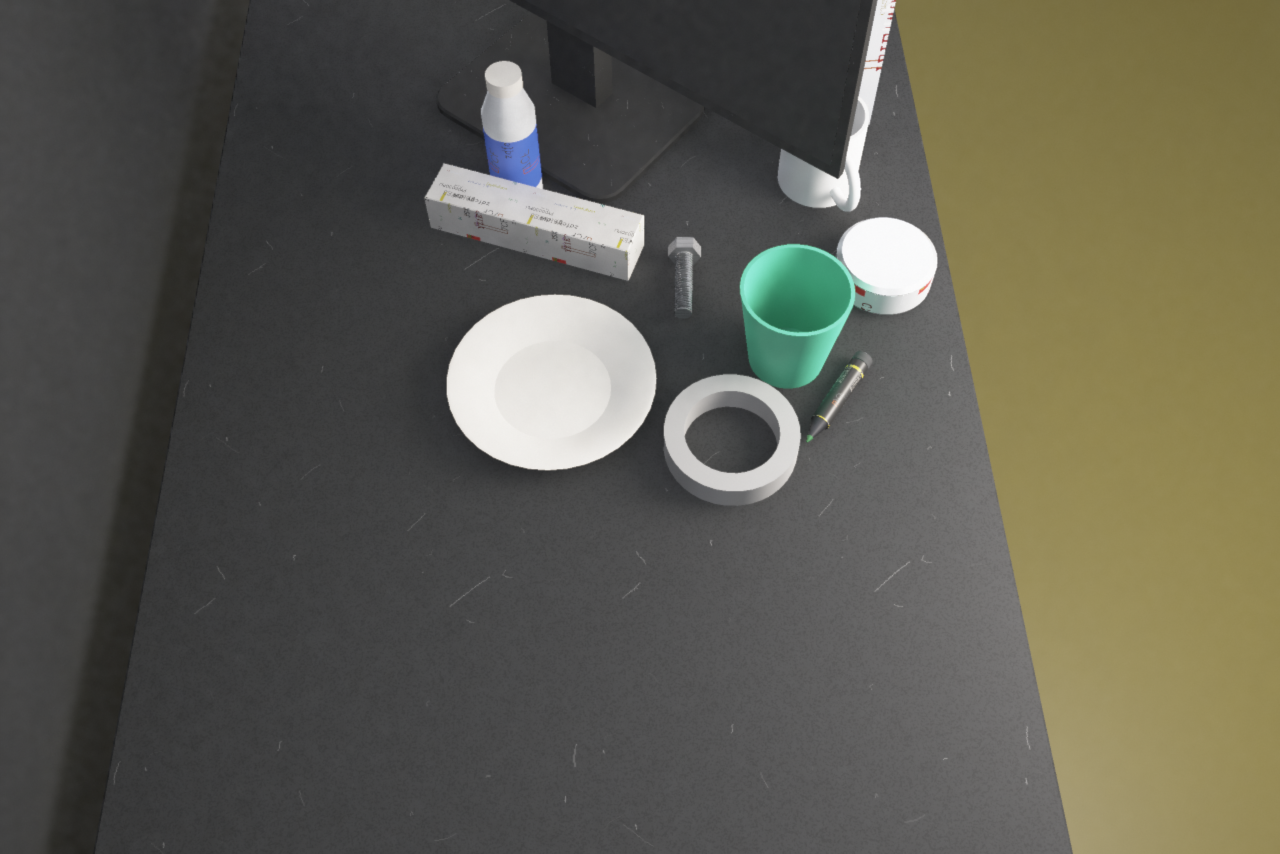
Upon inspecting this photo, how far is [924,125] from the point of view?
2.198 meters

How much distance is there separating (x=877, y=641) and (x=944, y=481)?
5.88 inches

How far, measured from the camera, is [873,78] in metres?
1.135

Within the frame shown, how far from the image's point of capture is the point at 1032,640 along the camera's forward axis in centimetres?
169.9

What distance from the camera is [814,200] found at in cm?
112.5

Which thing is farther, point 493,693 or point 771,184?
point 771,184

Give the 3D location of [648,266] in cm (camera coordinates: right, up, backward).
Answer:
(0.7, 14.1, -109.7)

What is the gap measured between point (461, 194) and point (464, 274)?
0.069m

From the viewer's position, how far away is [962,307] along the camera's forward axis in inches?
78.40

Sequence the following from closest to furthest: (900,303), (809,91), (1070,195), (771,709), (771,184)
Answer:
(771,709), (809,91), (900,303), (771,184), (1070,195)

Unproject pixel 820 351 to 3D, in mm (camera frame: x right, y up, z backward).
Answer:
(142, 59, -979)

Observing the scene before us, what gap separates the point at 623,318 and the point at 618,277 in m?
0.060

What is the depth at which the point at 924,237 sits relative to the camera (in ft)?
3.506

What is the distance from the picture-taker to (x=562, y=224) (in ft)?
3.508

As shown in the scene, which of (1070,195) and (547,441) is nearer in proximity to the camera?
(547,441)

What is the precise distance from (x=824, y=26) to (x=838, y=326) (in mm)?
221

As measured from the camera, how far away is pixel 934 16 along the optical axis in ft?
7.689

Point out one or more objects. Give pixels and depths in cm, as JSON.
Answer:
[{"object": "cup", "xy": [793, 305], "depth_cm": 103.7}, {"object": "bottle", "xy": [510, 126], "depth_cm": 105.0}]
